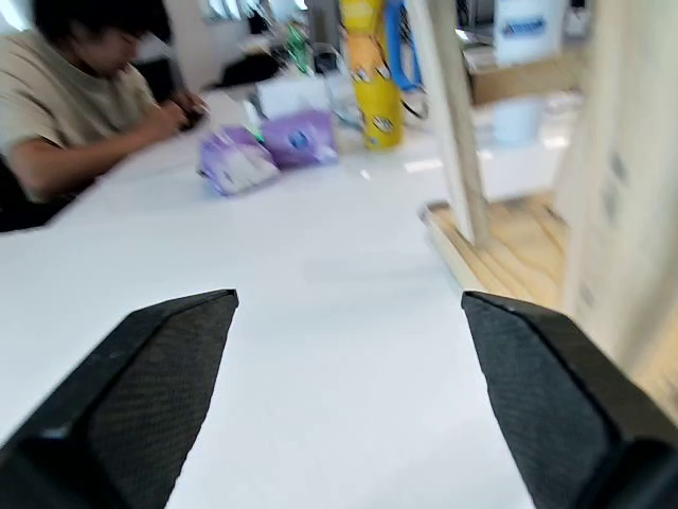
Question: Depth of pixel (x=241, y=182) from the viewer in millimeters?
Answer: 491

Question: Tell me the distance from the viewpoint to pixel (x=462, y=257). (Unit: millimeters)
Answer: 276

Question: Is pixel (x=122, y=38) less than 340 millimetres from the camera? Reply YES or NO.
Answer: NO.

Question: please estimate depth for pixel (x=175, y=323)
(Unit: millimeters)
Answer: 68

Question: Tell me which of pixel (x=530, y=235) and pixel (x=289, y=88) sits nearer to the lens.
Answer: pixel (x=530, y=235)

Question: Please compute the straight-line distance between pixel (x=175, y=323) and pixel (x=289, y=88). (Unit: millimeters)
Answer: 571

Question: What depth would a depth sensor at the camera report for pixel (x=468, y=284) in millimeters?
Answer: 261

